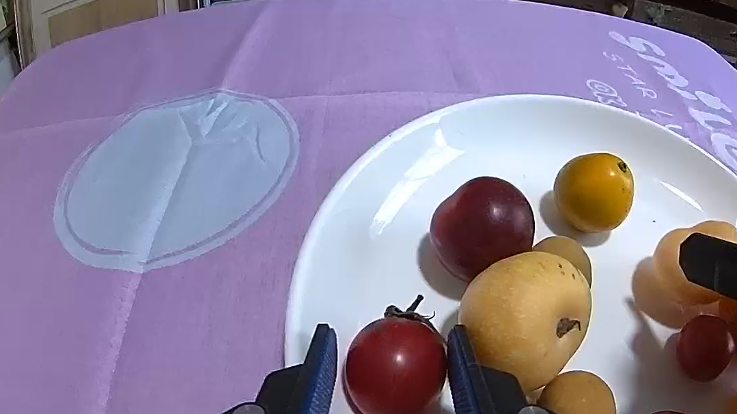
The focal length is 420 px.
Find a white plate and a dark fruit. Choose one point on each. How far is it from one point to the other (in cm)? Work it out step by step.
White plate: pixel (365, 256), depth ≈ 15.8 cm
Dark fruit: pixel (483, 225), depth ≈ 14.6 cm
Difference across the image ≈ 4.4 cm
Depth difference = 15.8 − 14.6 = 1.2 cm
Total distance = √(difference across the image² + depth difference²) = √(4.4² + 1.2²) = 4.6 cm
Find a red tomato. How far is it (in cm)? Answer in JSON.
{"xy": [703, 348], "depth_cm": 12.8}
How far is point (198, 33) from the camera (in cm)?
35.4
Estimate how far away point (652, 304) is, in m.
0.165
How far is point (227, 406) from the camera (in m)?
0.139
